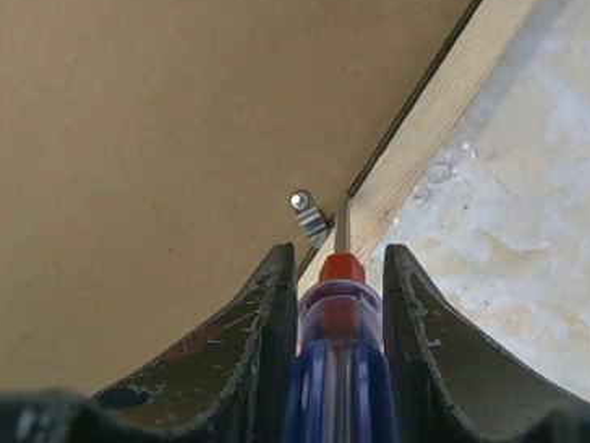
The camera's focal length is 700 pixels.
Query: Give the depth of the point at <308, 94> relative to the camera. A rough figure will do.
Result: 237 millimeters.
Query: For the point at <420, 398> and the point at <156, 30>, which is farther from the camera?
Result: The point at <156, 30>.
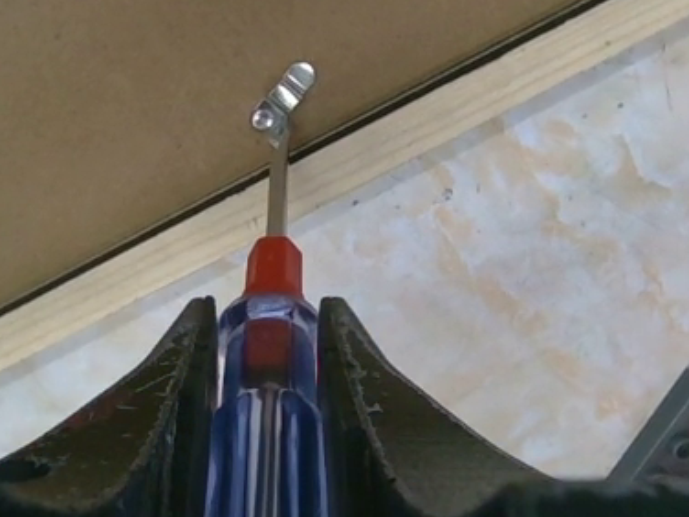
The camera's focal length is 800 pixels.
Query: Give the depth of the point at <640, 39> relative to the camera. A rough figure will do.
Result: 215 millimeters.
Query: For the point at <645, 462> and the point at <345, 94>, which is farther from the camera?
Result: The point at <645, 462>.
